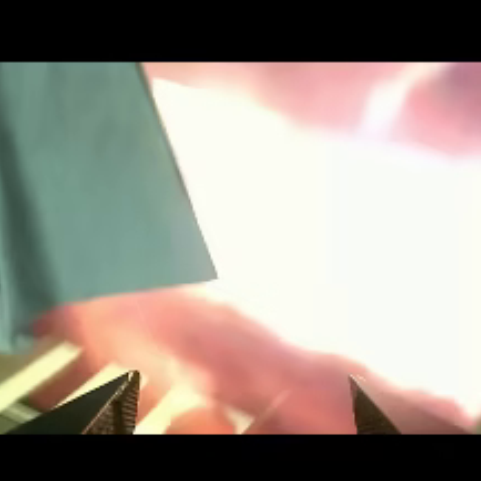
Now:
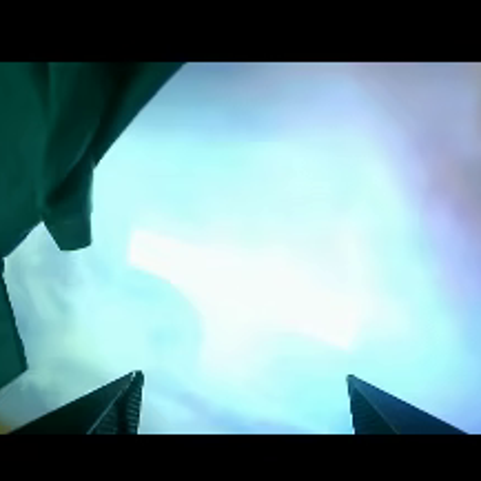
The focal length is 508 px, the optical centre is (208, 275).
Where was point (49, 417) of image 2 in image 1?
on the gripper
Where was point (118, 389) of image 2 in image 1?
on the gripper
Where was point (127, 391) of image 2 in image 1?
on the gripper
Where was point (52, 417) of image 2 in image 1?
on the gripper
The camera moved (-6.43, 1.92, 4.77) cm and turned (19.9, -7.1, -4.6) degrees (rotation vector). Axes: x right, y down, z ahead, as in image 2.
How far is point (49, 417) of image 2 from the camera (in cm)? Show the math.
In image 1: it moves with the camera, so can't triangulate
Estimated depth ≈ 14.6 cm
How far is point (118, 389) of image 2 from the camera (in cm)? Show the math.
In image 1: it moves with the camera, so can't triangulate
Estimated depth ≈ 17.3 cm
